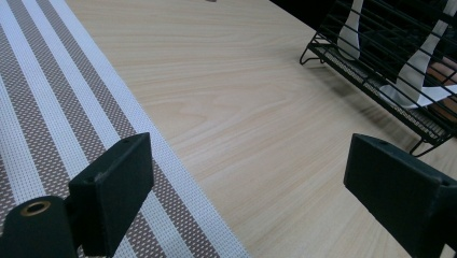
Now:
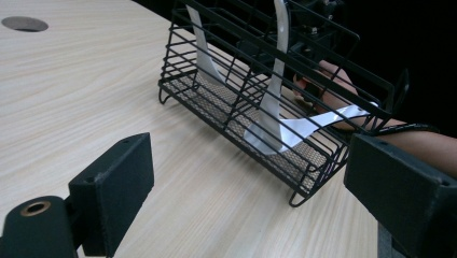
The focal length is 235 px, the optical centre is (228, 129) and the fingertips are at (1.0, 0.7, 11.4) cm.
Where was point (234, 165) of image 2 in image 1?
[361, 116]
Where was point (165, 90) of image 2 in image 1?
[313, 52]
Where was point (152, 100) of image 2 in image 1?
[294, 60]
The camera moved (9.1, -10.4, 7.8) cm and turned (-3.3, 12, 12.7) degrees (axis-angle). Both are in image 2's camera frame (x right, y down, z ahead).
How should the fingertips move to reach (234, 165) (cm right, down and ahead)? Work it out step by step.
Match in image 1: (361, 116)
Lens distortion: small
With the camera's turn undone = (361, 116) rotated by (3.3, -12, -12.7) degrees = (296, 83)
Shift in y = 83 - 165 = -82 px
Pixels from centre = 83 - 129 = -46 px
Depth = (focal length * move down - pixels from centre * move ahead) / shift = (235 * (-10.4) - (-46) * 7.8) / (-82) = (-2444 - (-358.8)) / (-82) = -2085.2 / (-82) = 25.4 cm
Right of the camera = (x - centre x) * depth / focal length = (234 - 228) * 25.4 / 235 = 0.6 cm
Down from the camera = (y - centre y) * depth / focal length = (165 - 129) * 25.4 / 235 = 3.9 cm
From the fingertips = (right, down, depth) - fingertips = (0.6, 3.9, 25.4) - (1.0, 0.7, 11.4) = (-0.4, 3.2, 14.0) cm
Would closing now pinch that exact spot? no
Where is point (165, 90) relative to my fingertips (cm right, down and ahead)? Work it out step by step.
Match in image 1: (313, 52)
Lens distortion: small
With the camera's turn undone = (313, 52) rotated by (3.3, -12, -12.7) degrees = (242, 29)
Shift in x = 242 - 165 = 77 px
Pixels from centre = 242 - 228 = 14 px
Depth = (focal length * move right - pixels from centre * move ahead) / shift = (235 * 9.1 - 14 * 7.8) / 77 = (2138.5 - 109.2) / 77 = 2029.3 / 77 = 26.4 cm
Right of the camera = (x - centre x) * depth / focal length = (165 - 228) * 26.4 / 235 = -7.1 cm
Down from the camera = (y - centre y) * depth / focal length = (90 - 129) * 26.4 / 235 = -4.4 cm
From the fingertips = (right, down, depth) - fingertips = (-7.1, -4.4, 26.4) - (1.0, 0.7, 11.4) = (-8.1, -5.1, 15.0) cm
Would closing now pinch that exact spot? no
